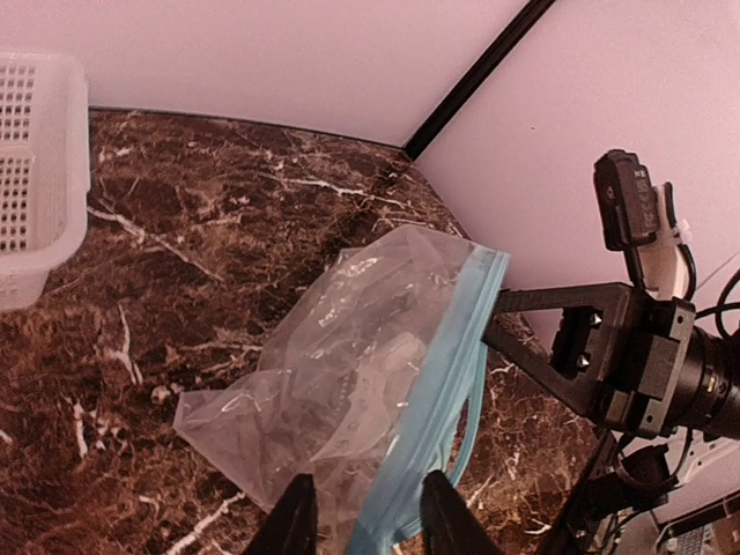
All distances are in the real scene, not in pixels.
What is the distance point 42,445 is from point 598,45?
3.108ft

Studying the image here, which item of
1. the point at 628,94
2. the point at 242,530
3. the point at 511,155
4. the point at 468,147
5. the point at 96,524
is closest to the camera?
the point at 242,530

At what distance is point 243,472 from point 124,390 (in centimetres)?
10.8

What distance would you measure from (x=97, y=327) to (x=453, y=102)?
2.601 feet

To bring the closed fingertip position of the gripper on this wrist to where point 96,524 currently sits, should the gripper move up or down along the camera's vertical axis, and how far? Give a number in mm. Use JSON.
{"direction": "down", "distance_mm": 106}

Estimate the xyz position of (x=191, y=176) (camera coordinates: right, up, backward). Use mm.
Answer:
(-197, 120, -424)

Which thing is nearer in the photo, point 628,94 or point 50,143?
point 50,143

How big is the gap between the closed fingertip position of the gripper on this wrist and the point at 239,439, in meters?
0.18

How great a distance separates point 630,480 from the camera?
39.6cm

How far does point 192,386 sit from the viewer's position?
288 millimetres

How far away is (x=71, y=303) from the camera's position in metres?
0.26

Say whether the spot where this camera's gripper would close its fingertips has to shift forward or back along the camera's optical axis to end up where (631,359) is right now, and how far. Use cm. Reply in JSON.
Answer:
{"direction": "forward", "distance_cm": 5.8}

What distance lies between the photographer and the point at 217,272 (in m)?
0.37

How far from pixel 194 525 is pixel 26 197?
0.32m

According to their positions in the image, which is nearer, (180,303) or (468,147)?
(180,303)

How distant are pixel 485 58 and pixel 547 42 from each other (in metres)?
0.14

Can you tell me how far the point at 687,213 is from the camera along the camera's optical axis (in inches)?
19.95

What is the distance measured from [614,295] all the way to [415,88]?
0.68m

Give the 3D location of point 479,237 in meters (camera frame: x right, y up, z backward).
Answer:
(0.254, 0.088, -0.816)

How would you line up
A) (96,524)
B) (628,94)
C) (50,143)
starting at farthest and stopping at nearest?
(628,94), (50,143), (96,524)

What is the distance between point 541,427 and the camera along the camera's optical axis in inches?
20.11

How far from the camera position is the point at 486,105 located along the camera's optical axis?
0.77 meters

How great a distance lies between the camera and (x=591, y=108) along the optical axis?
606 mm

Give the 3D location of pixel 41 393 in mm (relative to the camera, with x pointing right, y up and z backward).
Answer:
(-226, -81, -210)

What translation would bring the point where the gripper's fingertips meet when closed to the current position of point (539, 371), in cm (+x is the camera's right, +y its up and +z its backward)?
(8.3, 1.0, -8.1)

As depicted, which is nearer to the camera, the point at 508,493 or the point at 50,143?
the point at 50,143

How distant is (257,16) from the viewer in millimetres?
442
